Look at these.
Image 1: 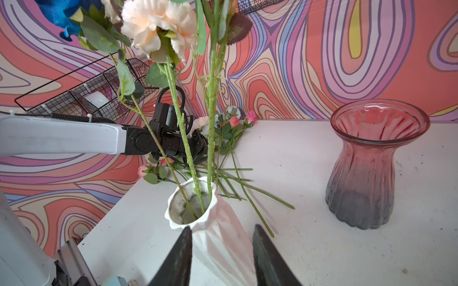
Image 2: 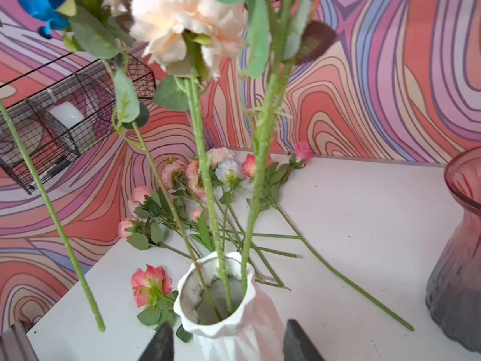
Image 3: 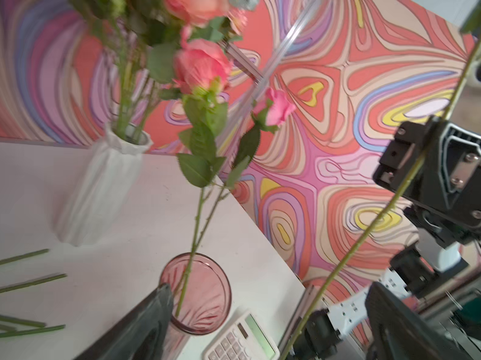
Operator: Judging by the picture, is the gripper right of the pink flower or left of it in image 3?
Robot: left
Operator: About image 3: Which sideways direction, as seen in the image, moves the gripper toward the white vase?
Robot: left
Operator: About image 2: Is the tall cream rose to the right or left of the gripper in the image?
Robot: left
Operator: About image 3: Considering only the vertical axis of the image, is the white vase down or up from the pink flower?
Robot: down
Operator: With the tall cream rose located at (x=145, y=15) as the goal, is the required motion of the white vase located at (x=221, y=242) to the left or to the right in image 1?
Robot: left
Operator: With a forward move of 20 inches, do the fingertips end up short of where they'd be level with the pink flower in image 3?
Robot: no
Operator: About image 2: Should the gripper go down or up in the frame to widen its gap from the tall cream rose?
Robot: down
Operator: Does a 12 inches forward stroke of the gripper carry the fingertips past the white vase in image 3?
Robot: yes
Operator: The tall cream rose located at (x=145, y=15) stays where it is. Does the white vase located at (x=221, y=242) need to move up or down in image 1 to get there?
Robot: up
